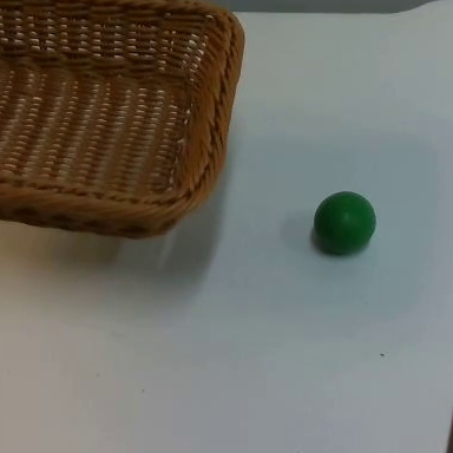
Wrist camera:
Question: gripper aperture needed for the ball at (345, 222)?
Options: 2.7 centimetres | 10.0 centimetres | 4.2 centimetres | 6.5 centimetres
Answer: 4.2 centimetres

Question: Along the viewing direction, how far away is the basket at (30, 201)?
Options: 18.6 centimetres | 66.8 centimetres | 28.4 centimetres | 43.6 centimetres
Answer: 43.6 centimetres

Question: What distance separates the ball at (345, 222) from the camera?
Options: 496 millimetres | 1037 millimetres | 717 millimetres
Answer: 496 millimetres

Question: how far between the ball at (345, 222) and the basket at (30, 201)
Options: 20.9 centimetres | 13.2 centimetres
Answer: 20.9 centimetres

